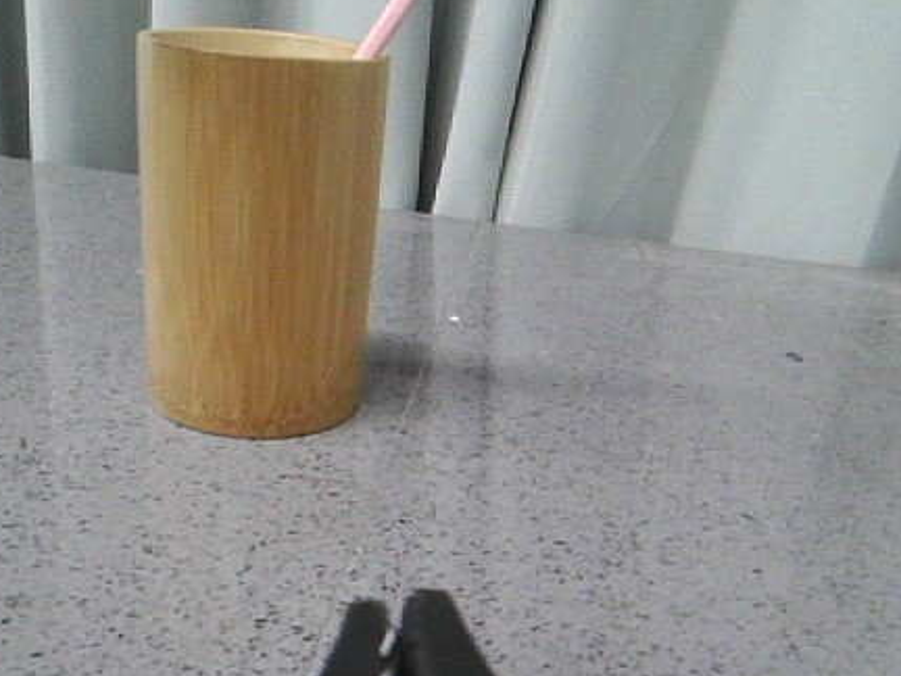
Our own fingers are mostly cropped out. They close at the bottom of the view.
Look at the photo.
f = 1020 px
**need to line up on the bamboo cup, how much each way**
Correction is 4.7 centimetres left and 0.6 centimetres up.

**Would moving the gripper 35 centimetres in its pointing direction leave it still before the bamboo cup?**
no

